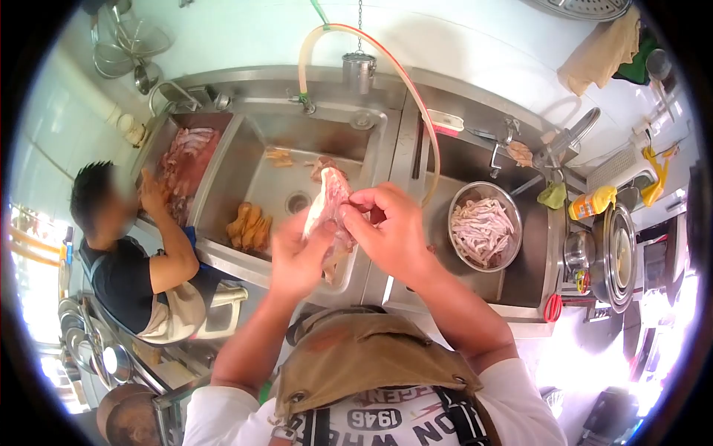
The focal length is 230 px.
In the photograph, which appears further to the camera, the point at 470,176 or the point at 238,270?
the point at 470,176

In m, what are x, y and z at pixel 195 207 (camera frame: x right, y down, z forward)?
(-0.562, -0.032, 0.649)

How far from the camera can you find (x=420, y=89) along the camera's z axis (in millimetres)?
746

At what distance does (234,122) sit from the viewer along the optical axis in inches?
29.36

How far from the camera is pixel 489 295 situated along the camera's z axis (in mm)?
869

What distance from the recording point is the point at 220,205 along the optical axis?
75.6 cm

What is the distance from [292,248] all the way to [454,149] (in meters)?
0.85

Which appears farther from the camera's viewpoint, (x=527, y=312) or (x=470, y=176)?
(x=470, y=176)

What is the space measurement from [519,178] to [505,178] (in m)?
0.07

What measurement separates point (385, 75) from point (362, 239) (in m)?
0.65

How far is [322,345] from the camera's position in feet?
0.96

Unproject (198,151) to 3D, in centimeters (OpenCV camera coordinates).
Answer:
(-77.2, -31.9, 88.2)

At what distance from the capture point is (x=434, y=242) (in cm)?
98.3

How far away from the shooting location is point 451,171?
916mm

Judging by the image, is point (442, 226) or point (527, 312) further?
point (442, 226)

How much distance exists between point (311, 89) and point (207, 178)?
1.813ft

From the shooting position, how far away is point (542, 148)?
593mm

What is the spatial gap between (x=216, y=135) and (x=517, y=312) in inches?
56.70

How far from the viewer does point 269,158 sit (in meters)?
0.98

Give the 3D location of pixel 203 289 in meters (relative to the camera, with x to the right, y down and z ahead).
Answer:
(-0.747, 0.350, 0.884)

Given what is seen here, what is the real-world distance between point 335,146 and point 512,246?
89.6cm
